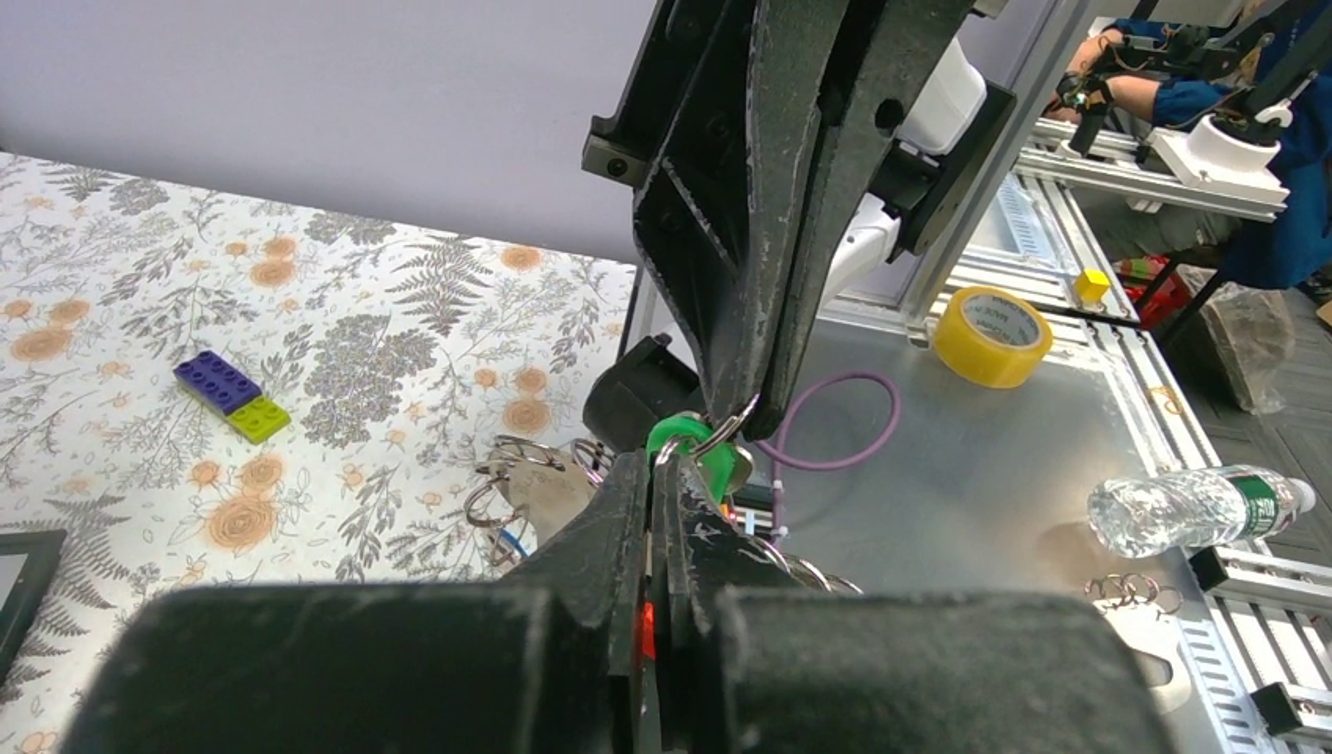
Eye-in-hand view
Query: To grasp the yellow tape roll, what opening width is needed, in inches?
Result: 4.0 inches
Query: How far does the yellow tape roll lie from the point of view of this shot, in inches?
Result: 27.7 inches
